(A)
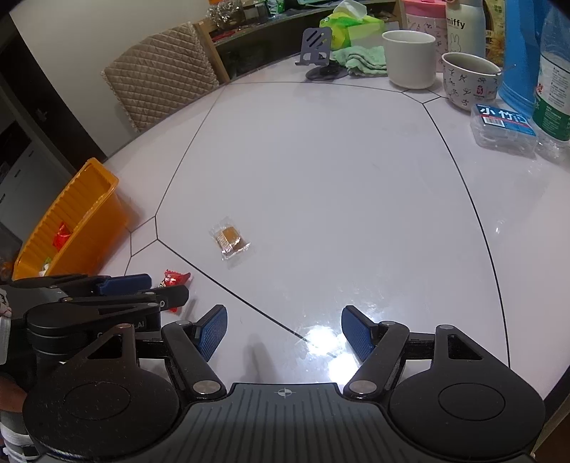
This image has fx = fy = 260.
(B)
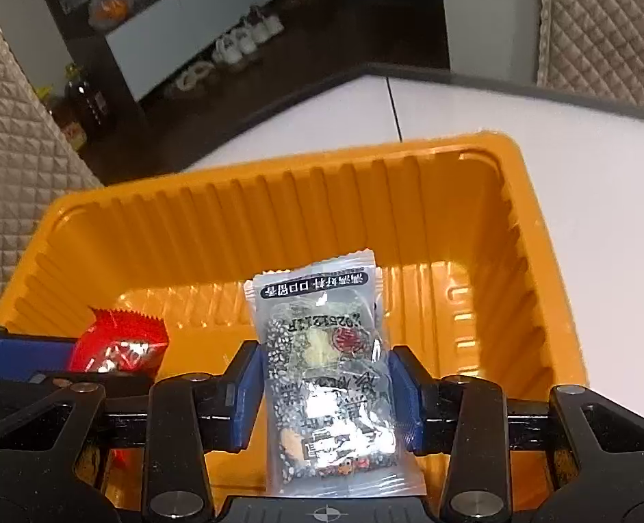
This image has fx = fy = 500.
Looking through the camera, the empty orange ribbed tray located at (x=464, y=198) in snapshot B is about 244 mm away.
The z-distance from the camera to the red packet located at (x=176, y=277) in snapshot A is 237 mm.
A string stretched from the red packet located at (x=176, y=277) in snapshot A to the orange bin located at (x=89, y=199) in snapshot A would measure 331 mm.
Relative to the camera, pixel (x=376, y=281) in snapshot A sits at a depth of 198 mm.
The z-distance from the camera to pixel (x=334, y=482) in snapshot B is 122 mm.
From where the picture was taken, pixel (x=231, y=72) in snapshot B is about 2140 mm away.
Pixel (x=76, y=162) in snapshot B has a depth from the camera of 844 mm.
